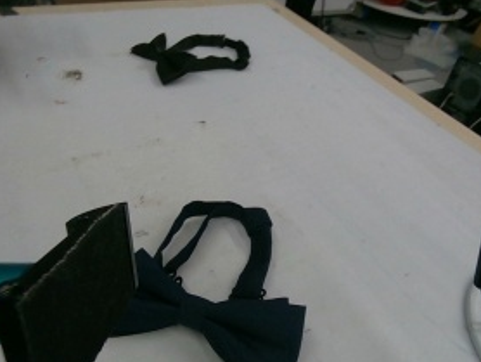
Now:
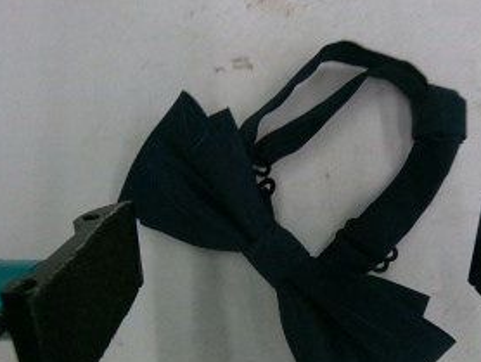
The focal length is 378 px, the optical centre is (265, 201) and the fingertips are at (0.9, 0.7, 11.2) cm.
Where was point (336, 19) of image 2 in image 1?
[186, 198]
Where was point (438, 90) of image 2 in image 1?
[249, 209]
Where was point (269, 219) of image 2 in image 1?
[183, 292]
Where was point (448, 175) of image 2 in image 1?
[273, 243]
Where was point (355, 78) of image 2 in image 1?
[205, 219]
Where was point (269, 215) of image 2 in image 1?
[183, 291]
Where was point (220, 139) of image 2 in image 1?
[144, 263]
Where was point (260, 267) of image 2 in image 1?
[188, 321]
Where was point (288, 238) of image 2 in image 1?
[199, 298]
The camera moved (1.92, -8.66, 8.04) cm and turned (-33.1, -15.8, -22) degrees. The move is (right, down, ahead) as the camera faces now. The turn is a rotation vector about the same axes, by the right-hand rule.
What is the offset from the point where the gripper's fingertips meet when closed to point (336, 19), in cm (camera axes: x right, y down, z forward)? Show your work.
Match in image 1: (186, 198)
Lens distortion: small
Corrected for the turn = (186, 198) rotated by (33.1, 15.8, 22) degrees = (343, -59)
Shift in y = -59 - 19 = -78 px
Pixels from centre = -59 - 201 = -260 px
Depth = (focal length * move down - pixels from centre * move ahead) / shift = (378 * (-8.66) - (-260) * 8.04) / (-78) = (-3273.48 - (-2090.4)) / (-78) = -1183.08 / (-78) = 15.2 cm
Right of the camera = (x - centre x) * depth / focal length = (336 - 265) * 15.2 / 378 = 2.9 cm
Down from the camera = (y - centre y) * depth / focal length = (19 - 201) * 15.2 / 378 = -7.3 cm
From the fingertips = (right, down, depth) - fingertips = (2.9, -7.3, 15.2) - (0.9, 0.7, 11.2) = (2.0, -8.0, 4.0) cm
Between the fingers? no
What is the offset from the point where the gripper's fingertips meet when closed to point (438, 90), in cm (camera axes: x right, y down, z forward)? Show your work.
Match in image 1: (249, 209)
Lens distortion: small
Corrected for the turn = (249, 209) rotated by (33.1, 15.8, 22) degrees = (409, -18)
Shift in y = -18 - 90 = -108 px
Pixels from centre = -18 - 201 = -219 px
Depth = (focal length * move down - pixels from centre * move ahead) / shift = (378 * (-8.66) - (-219) * 8.04) / (-108) = (-3273.48 - (-1760.76)) / (-108) = -1512.72 / (-108) = 14.0 cm
Right of the camera = (x - centre x) * depth / focal length = (438 - 265) * 14.0 / 378 = 6.4 cm
Down from the camera = (y - centre y) * depth / focal length = (90 - 201) * 14.0 / 378 = -4.1 cm
From the fingertips = (right, down, depth) - fingertips = (6.4, -4.1, 14.0) - (0.9, 0.7, 11.2) = (5.5, -4.8, 2.8) cm
Between the fingers? no
